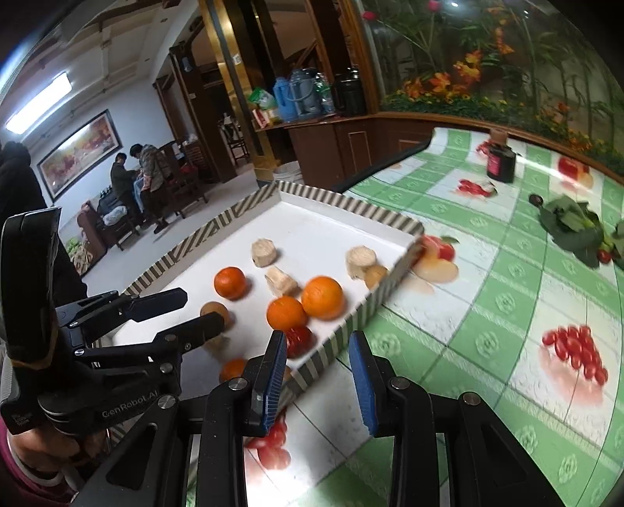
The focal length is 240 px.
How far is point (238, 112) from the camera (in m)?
1.740
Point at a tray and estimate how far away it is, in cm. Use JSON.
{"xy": [312, 226], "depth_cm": 29.0}
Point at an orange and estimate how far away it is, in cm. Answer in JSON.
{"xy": [284, 312], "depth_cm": 18.3}
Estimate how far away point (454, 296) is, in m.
0.184
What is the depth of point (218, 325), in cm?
16.1
